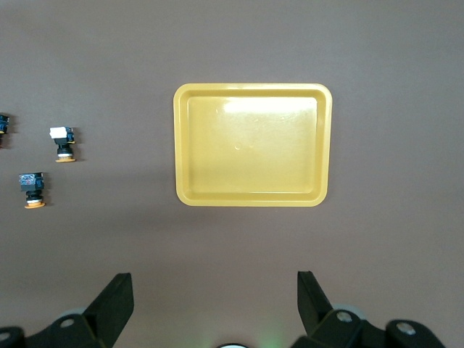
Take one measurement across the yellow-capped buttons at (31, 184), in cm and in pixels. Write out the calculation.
Physical span ≈ 8.2 cm
Endpoints: (30, 172), (34, 208)
Span in pixels = √((34 - 30)² + (208 - 172)²) = 36 px
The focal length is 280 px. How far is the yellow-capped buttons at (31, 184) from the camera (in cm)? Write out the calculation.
Depth = focal length × physical span / span in pixels = 280 × 8.2 / 36 = 63.8 cm
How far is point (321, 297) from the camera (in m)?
0.120
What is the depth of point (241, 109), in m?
0.615
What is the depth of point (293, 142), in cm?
62.4
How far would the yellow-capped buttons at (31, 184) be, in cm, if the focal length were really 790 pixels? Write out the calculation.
Depth = focal length × physical span / span in pixels = 790 × 8.2 / 36 = 179.9 cm
